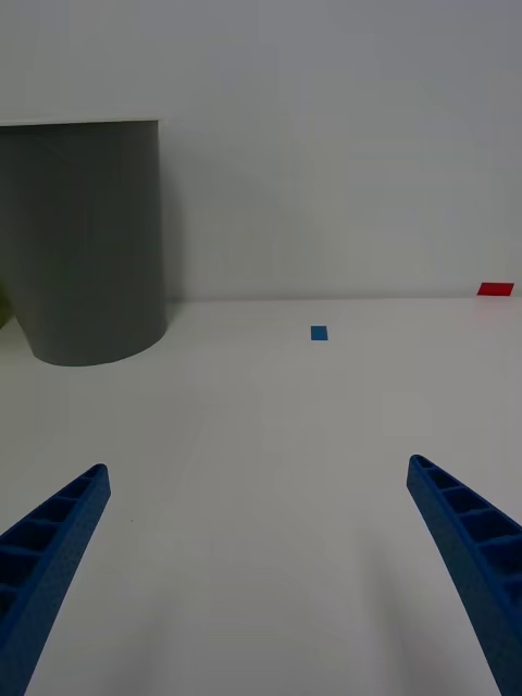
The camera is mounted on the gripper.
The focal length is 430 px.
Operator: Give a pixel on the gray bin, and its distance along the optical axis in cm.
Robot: (87, 239), 41.8 centimeters
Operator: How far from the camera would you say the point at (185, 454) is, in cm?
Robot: approximately 35.2 centimeters
